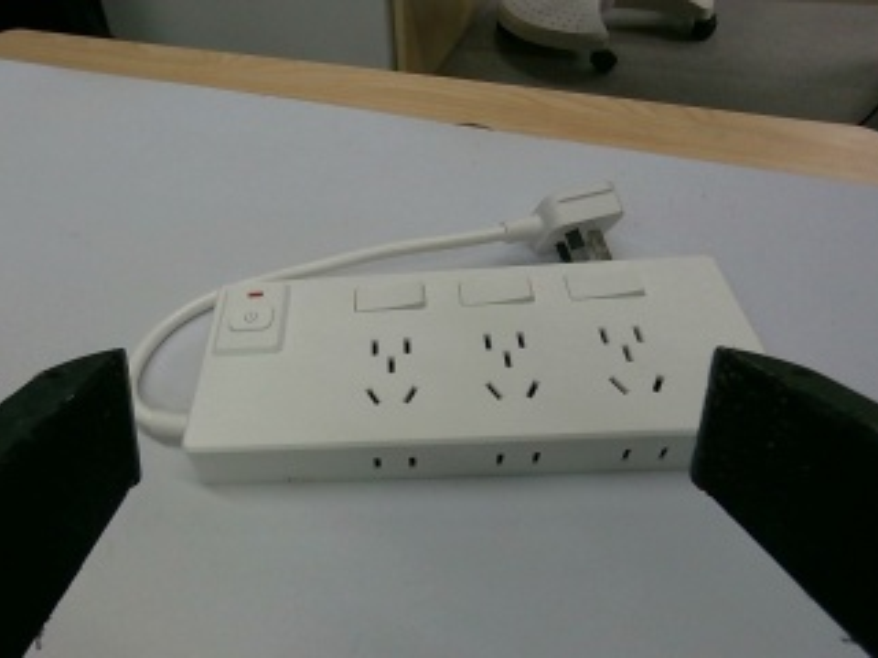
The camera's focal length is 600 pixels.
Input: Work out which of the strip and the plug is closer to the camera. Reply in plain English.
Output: Looking at the strip and the plug, what sits nearer the lens is the strip.
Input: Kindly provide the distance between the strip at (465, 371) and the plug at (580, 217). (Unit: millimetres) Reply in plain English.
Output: The Euclidean distance from the strip to the plug measures 97 millimeters.
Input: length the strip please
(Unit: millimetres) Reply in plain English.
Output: In real life, the strip is about 253 millimeters long.
